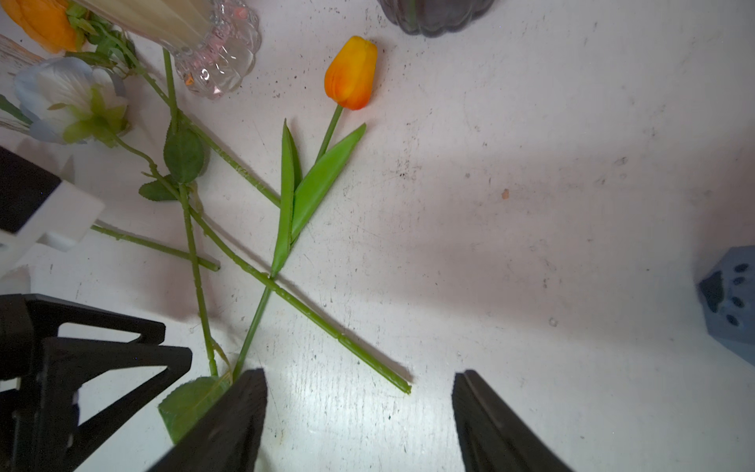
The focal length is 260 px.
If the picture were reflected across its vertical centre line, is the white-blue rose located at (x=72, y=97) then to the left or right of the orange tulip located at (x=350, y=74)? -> right
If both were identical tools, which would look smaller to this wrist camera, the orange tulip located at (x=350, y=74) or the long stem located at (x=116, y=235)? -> the long stem
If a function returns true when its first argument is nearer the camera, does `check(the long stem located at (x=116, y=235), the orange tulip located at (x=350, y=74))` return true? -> no
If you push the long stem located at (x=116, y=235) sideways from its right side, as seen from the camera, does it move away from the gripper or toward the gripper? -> away from the gripper
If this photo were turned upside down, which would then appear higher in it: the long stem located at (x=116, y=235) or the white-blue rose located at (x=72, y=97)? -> the long stem
